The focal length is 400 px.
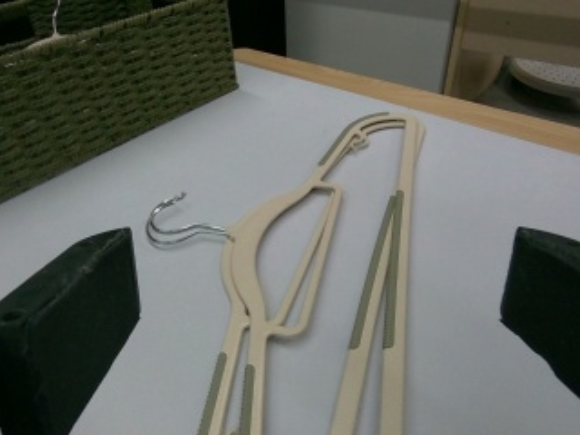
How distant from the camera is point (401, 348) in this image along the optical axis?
0.231 metres

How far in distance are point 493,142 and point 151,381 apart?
366 mm

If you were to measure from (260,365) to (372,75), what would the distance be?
156.2 centimetres

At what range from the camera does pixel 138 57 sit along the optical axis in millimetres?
419

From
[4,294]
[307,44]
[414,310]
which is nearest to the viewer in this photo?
[414,310]

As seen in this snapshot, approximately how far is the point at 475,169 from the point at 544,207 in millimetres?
66

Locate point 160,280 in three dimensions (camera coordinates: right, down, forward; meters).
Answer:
(-0.095, 0.046, 0.288)

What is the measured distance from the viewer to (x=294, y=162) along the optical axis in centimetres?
39.0

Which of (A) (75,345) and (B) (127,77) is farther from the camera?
(B) (127,77)

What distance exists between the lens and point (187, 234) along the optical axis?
32.3cm

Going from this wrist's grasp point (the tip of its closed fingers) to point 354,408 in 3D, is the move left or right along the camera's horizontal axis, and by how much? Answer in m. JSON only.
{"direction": "right", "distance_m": 0.027}

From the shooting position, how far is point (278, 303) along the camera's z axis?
26.5cm

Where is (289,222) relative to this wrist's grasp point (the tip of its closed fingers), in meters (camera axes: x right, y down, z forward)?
(-0.008, -0.003, 0.213)

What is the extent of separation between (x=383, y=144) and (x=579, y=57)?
1183 mm

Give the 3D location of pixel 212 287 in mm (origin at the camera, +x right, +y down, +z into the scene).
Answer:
(-55, 50, 279)

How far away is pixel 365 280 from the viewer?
0.273m

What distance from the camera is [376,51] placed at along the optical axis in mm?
1535

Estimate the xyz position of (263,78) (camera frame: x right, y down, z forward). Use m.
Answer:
(-0.037, -0.197, 0.557)

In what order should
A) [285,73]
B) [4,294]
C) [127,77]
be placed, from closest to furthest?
[4,294], [127,77], [285,73]

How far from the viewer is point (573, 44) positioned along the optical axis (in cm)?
118.5

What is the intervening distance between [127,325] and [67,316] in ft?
0.070

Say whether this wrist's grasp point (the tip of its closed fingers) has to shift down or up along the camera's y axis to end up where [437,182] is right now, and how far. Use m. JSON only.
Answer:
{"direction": "up", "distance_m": 0.038}

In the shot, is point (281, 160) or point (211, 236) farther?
point (281, 160)

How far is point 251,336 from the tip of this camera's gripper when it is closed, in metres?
0.151

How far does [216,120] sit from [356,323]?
1.043 feet

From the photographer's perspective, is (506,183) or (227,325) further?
(506,183)

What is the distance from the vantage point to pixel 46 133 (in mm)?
379
